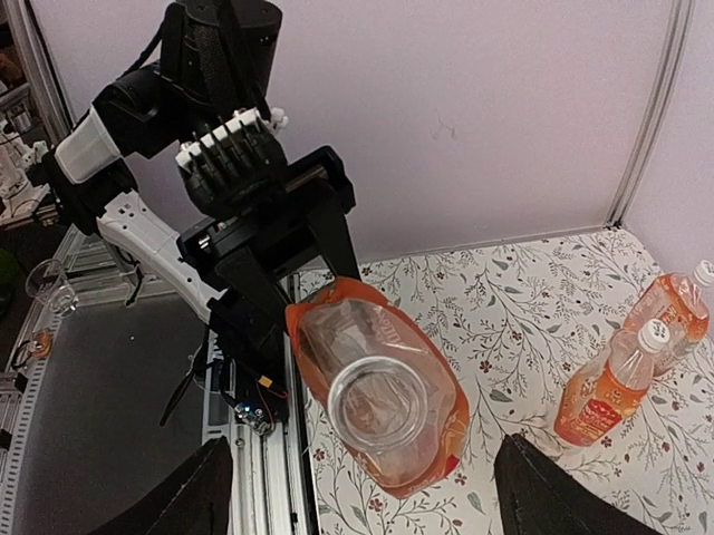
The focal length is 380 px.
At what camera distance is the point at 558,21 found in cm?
43.8

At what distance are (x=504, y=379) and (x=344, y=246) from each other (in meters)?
0.392

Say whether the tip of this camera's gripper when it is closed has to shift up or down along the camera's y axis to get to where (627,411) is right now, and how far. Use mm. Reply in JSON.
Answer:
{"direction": "down", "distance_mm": 98}

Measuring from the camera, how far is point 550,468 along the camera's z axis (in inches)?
2.73

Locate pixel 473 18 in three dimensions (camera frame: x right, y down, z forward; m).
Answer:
(0.159, -0.343, 0.435)

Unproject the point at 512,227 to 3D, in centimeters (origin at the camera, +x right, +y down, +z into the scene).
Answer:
(31.1, -7.6, 72.5)

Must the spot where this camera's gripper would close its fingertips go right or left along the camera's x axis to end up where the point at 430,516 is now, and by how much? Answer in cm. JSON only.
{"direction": "right", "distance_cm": 7.9}

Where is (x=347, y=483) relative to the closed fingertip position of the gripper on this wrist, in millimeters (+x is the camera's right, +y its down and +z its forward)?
(-15, 202, 301)

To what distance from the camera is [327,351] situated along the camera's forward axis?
144 millimetres

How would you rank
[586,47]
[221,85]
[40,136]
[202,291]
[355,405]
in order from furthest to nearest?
[40,136] → [586,47] → [202,291] → [221,85] → [355,405]

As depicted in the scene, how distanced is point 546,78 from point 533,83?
2.4 centimetres

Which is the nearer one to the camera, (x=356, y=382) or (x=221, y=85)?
(x=356, y=382)

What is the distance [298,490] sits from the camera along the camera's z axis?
0.388 meters

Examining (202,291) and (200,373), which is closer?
(202,291)

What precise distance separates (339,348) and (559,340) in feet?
1.617

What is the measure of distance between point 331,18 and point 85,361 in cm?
64.7

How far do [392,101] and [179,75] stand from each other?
37.8 centimetres

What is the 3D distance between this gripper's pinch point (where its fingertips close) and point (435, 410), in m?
0.050

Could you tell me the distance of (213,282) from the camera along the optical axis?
0.203m

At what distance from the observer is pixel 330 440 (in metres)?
0.434

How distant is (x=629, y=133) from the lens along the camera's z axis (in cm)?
59.4

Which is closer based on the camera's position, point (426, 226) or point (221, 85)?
point (221, 85)

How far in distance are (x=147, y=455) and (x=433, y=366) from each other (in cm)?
46.0

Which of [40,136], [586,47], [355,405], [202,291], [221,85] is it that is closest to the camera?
[355,405]

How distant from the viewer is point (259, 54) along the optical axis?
0.183 meters

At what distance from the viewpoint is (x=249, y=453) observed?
16.49 inches

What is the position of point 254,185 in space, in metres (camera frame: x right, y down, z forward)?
(-0.037, -0.028, 0.130)
